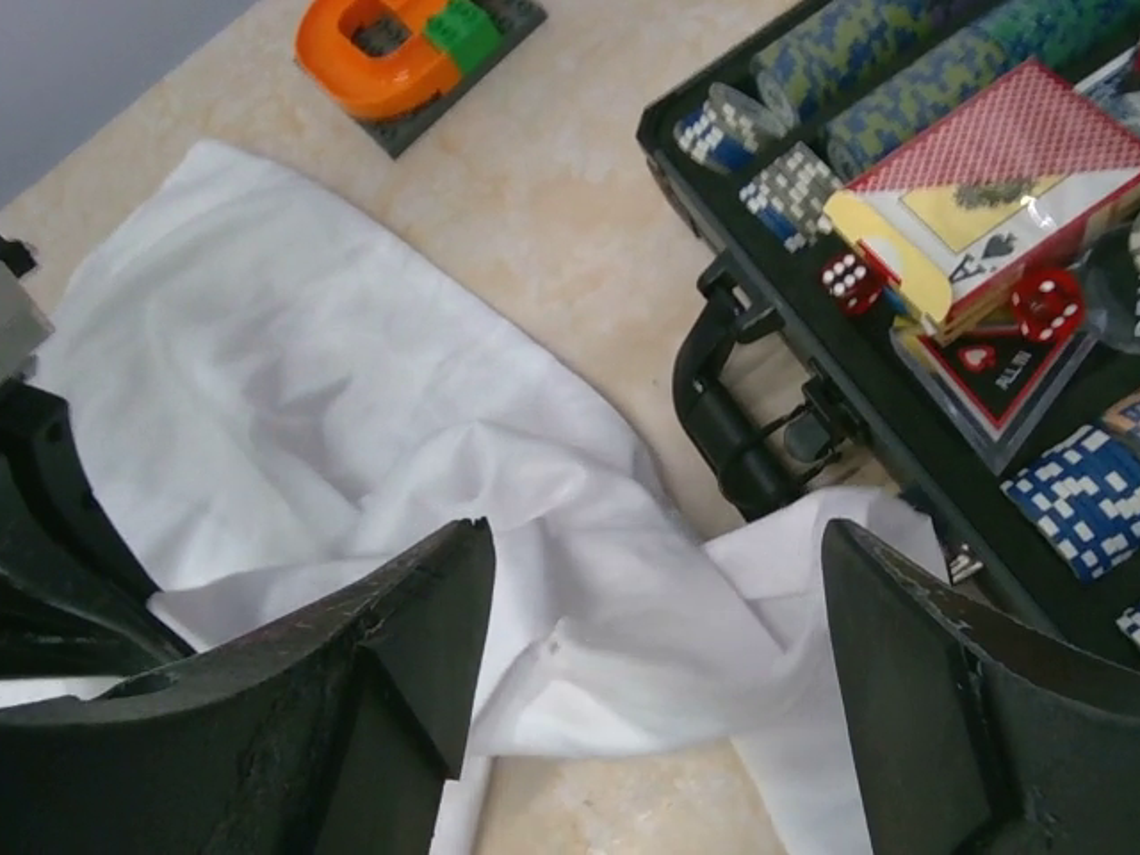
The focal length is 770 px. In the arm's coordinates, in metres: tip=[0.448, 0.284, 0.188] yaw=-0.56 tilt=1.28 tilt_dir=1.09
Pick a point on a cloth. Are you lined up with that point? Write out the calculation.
Cloth: pixel (323, 410)
Where the gripper would land if lowered straight down: (750, 634)
Offset right in the picture ≈ -0.230 m
Offset up in the picture ≈ 0.130 m
Picture right, in the arm's axes = (cos(yaw), sin(yaw)) = (cos(-0.56), sin(-0.56)) = (0.847, -0.531)
Picture up, in the arm's axes = (-sin(yaw), cos(yaw)) = (0.531, 0.847)
Move = offset right × picture right + offset up × picture up = -0.230 × (0.847, -0.531) + 0.130 × (0.531, 0.847) = (-0.126, 0.232) m
New position = tip + move = (0.448, 0.284) + (-0.126, 0.232) = (0.322, 0.516) m
Distance to move = √((-0.126)² + 0.232²) = 0.264 m
Lined up (within 0.02 m)? 0.264 ≥ 0.02, so no
